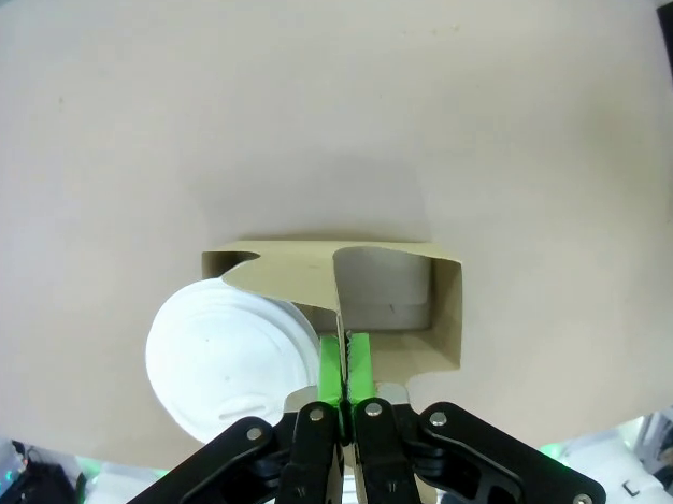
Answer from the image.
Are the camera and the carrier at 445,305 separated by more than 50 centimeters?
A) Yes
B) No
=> B
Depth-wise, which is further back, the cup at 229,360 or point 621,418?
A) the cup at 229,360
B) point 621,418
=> B
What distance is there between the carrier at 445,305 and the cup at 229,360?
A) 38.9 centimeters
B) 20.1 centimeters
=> B
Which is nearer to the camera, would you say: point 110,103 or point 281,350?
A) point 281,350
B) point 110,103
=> A
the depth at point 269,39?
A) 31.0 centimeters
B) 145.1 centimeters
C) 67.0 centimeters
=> A
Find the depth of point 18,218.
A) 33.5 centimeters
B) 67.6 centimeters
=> A
